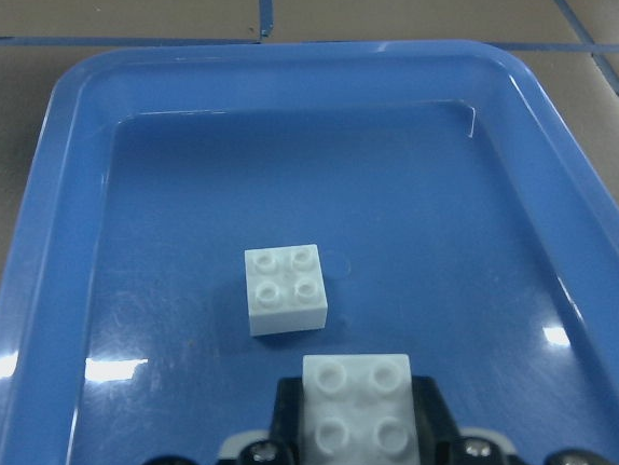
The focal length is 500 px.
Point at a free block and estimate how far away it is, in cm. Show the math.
Position in the image: (286, 288)
Edge pixels: (282, 248), (289, 331)
Size in the image = √((289 - 282)² + (331 - 248)²) = 83 px
True size ≈ 3.6 cm
Depth = focal length · true size / size in the image = 500 · 3.6 / 83 = 21.7 cm
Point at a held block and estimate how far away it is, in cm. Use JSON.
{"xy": [359, 411], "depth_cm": 14.3}
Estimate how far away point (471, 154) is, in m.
0.288
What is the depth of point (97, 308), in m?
0.217
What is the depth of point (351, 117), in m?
0.302
